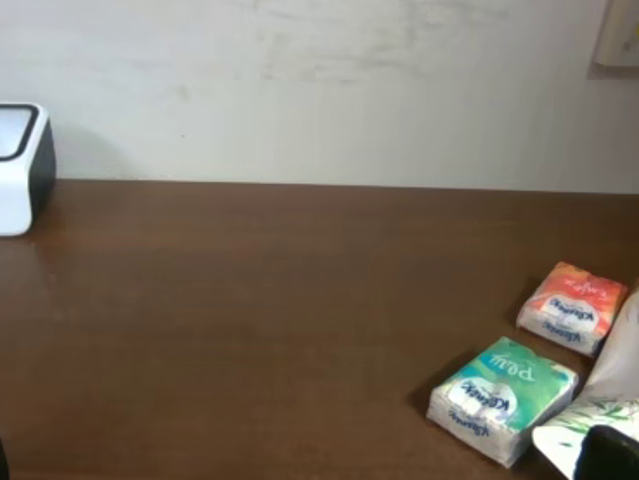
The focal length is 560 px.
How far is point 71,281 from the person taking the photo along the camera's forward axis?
0.431m

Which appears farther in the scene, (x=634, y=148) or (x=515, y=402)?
(x=634, y=148)

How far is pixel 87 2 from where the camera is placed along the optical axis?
0.524 m

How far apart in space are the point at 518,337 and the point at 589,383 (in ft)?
0.226

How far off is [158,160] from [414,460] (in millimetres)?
427

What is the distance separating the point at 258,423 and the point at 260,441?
0.043 feet

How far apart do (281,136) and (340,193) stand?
0.288 feet

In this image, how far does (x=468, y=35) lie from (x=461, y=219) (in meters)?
0.180

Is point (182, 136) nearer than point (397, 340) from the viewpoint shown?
No

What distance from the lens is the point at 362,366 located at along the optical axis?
1.209ft

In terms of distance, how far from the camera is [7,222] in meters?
0.476

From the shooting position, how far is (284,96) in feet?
1.904

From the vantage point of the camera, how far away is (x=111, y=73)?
55.6 centimetres

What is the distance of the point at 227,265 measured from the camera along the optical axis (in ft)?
1.532

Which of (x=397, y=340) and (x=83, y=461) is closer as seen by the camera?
(x=83, y=461)

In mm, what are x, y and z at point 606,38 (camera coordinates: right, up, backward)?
(282, 197, -572)

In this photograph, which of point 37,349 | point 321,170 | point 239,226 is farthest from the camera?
point 321,170

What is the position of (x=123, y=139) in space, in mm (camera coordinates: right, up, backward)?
(-209, 107, -589)

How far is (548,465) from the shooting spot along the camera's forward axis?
30.8 cm

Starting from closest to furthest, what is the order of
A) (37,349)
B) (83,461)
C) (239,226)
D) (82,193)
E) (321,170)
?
(83,461), (37,349), (239,226), (82,193), (321,170)

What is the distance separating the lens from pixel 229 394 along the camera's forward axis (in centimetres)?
33.7

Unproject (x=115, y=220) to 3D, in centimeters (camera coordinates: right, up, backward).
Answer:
(-19.5, 1.8, -52.3)

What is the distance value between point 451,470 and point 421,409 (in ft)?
0.143
